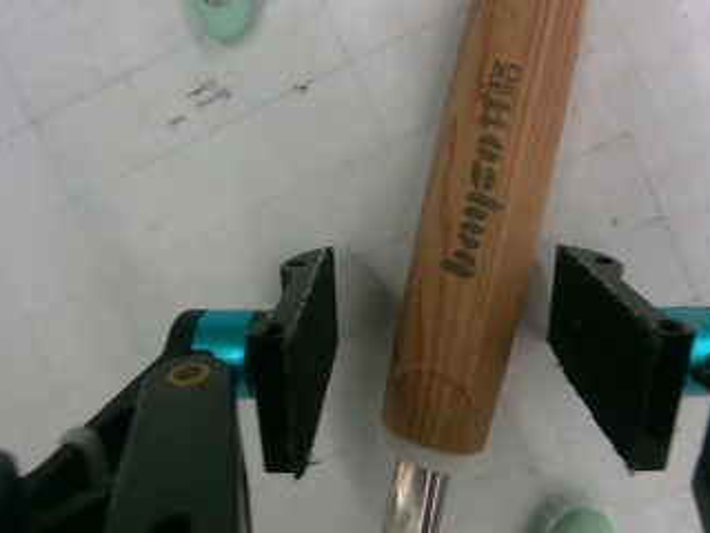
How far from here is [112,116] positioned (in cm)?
11.2

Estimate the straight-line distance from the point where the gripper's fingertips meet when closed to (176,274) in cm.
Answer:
5.9

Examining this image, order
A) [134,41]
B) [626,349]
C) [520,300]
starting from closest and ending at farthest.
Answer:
[626,349] → [520,300] → [134,41]

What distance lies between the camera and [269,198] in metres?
0.109

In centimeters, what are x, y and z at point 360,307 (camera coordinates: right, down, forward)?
(0.1, 0.9, 10.8)

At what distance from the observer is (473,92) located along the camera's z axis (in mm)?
85

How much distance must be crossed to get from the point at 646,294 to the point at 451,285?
49 millimetres

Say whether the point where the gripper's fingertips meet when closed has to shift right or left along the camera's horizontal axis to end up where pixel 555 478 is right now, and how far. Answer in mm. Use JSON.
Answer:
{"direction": "right", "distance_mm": 27}

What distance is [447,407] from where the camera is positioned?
8.4 centimetres

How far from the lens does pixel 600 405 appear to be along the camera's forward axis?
0.074 m

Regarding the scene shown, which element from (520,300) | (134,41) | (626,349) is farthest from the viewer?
(134,41)

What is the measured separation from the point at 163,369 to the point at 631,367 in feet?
0.210

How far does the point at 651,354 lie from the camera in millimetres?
60

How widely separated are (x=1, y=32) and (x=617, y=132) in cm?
13.7

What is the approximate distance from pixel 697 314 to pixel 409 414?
5.0 cm

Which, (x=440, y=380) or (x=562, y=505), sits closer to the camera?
(x=440, y=380)

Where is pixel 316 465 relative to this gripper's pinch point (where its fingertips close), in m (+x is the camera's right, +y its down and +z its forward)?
(-0.027, 0.040, 0.001)

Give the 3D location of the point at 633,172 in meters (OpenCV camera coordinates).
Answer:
(0.059, -0.020, 0.098)

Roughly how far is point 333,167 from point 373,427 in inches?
2.33

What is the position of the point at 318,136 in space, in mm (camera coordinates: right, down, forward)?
(-8, -28, 106)

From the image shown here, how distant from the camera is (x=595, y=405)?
75mm

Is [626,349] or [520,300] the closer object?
[626,349]

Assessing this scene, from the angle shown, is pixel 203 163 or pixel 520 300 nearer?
pixel 520 300

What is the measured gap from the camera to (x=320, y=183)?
107 millimetres

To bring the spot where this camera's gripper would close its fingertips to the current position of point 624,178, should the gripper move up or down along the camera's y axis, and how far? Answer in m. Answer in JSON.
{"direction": "up", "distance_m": 0.025}

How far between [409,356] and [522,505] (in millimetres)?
52

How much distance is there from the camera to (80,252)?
0.381 feet
